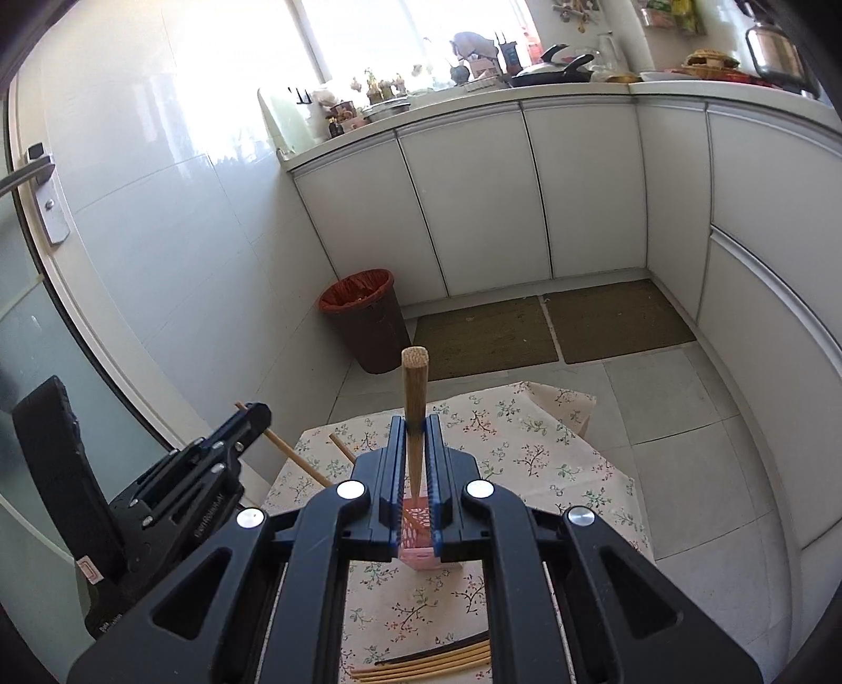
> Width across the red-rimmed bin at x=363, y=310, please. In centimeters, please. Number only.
21.9
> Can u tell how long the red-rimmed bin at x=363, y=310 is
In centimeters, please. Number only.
36.4
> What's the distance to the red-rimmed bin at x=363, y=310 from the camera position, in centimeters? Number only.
96.8
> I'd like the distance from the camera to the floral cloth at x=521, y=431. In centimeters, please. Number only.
48.6
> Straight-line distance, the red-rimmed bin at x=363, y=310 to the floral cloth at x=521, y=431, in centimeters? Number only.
63.1
